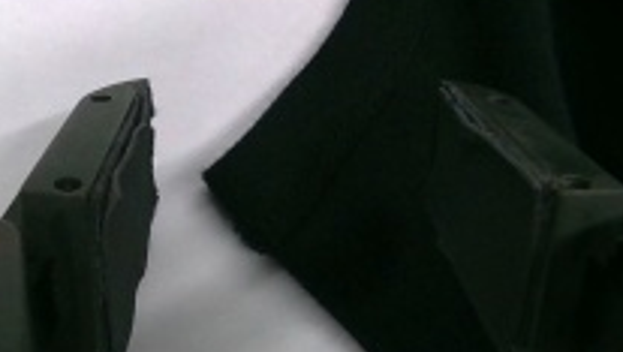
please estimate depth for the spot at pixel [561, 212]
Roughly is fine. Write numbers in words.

eight centimetres

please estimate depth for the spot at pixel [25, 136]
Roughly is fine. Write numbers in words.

eleven centimetres

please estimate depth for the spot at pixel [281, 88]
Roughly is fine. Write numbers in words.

thirteen centimetres

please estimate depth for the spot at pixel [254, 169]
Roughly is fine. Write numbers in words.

twelve centimetres

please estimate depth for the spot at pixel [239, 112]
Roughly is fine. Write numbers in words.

twelve centimetres

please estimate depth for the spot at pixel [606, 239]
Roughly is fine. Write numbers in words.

eight centimetres

